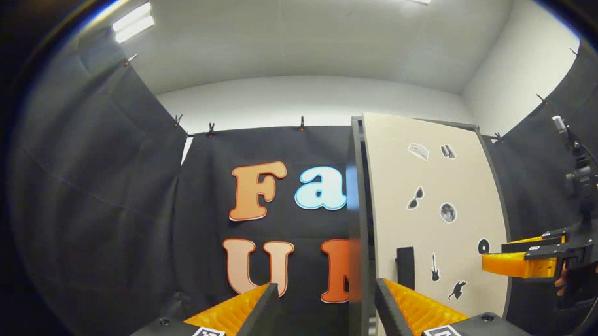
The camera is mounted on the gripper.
In terms of distance to the camera, between pixel (274, 60) and pixel (436, 204) the larger belongs to pixel (274, 60).
From the lens, pixel (375, 235) is about 35.2 cm away.
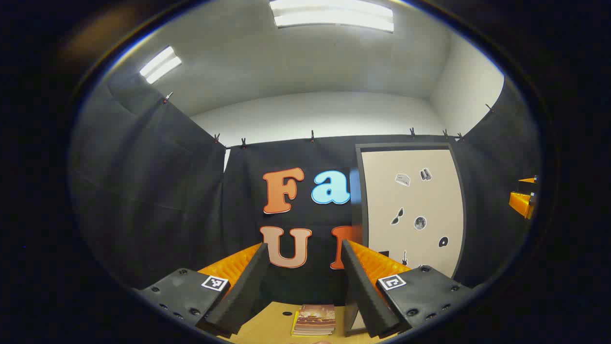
In terms of distance to the camera, between pixel (309, 284) and pixel (226, 174) the larger belongs to pixel (226, 174).
From the lens, pixel (324, 279) is about 50.9 cm away.
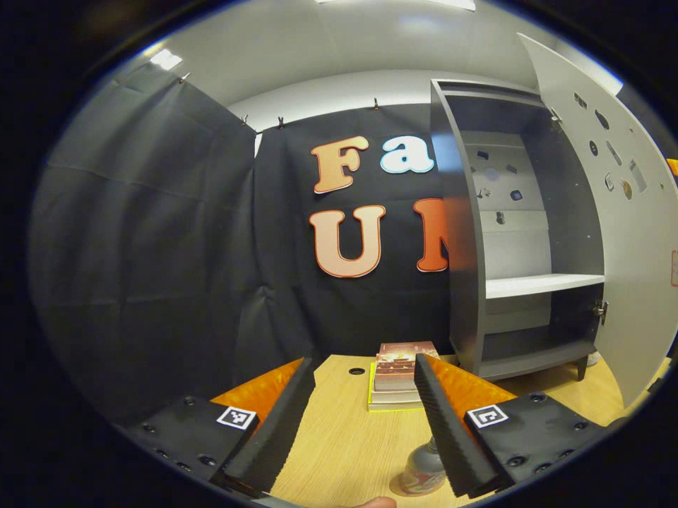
In terms of distance to the camera, between pixel (352, 87) and pixel (316, 273) the larger belongs to pixel (352, 87).
From the lens, pixel (319, 384) is about 57.1 cm away.
